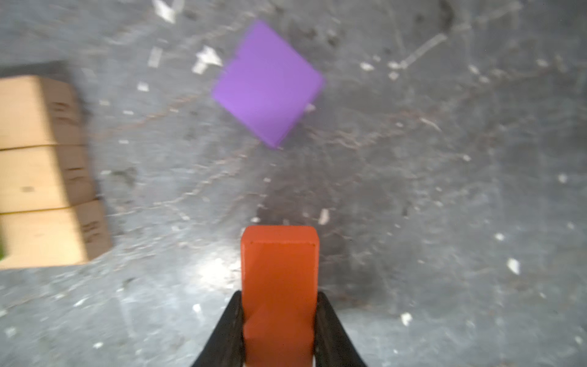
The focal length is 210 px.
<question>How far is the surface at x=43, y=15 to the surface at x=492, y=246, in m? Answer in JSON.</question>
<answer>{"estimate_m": 0.215}</answer>
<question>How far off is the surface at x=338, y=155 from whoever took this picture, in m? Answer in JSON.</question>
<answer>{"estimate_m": 0.088}</answer>
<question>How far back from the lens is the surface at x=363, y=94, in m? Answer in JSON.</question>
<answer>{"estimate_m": 0.083}</answer>
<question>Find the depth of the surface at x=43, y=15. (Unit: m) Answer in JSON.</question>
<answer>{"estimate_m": 0.088}</answer>
